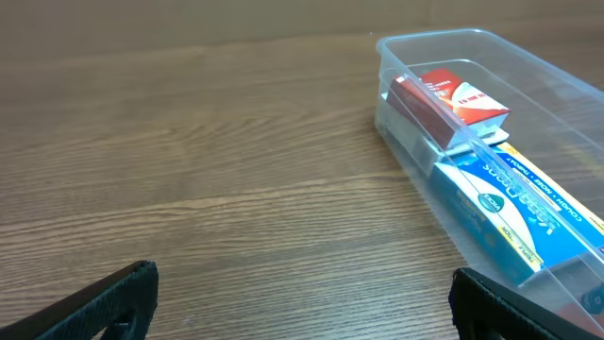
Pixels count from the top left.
How far do I need to slide sideways to line up with the container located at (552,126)? (Unit: cm)

Right 23.0 cm.

What's the approach-axis offset to the container from the fingertips? (Unit: cm)

20.0 cm.

